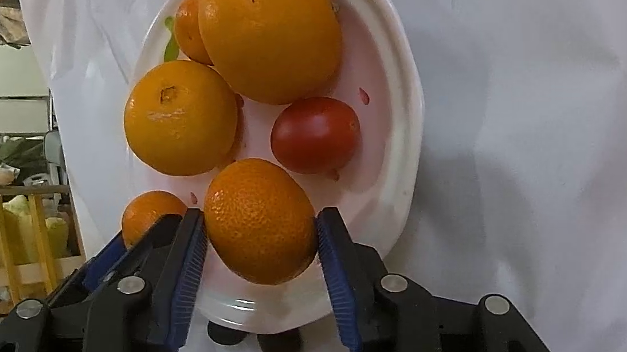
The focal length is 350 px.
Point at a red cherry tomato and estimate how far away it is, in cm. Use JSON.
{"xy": [317, 134], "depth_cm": 13.5}
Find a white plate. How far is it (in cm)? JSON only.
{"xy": [374, 191], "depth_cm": 12.9}
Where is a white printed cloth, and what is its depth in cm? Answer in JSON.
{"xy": [555, 204], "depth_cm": 7.5}
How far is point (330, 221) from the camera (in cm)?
10.8
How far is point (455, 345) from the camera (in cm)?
6.2
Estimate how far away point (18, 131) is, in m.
1.99
